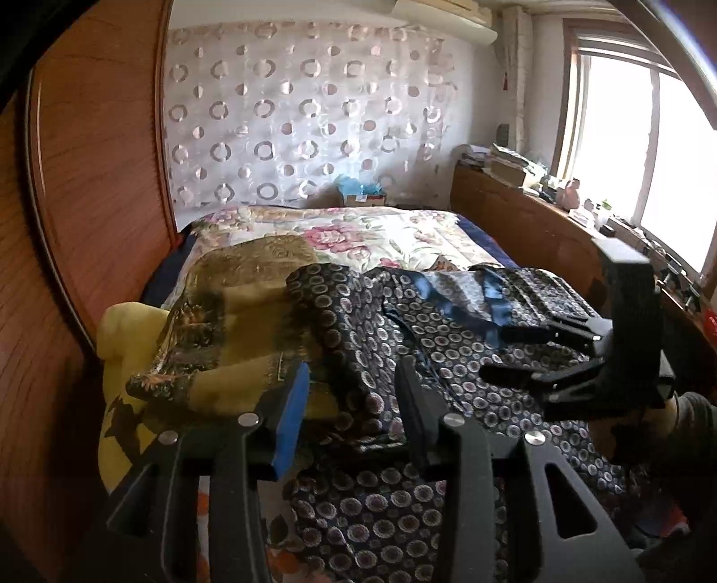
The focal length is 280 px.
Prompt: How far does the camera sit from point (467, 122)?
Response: around 184.6 cm

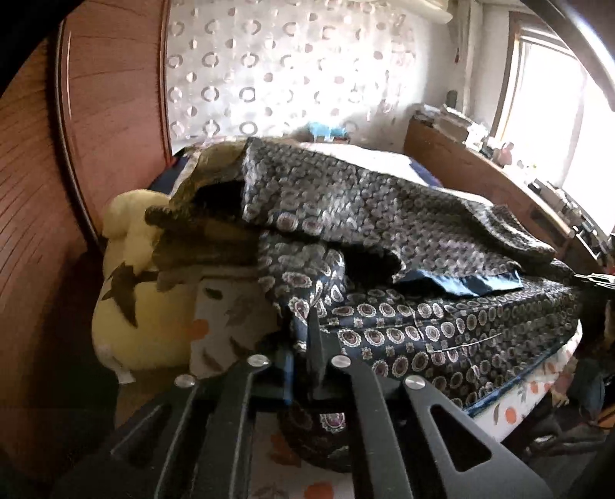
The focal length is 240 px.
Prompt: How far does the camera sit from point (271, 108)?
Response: around 170.1 cm

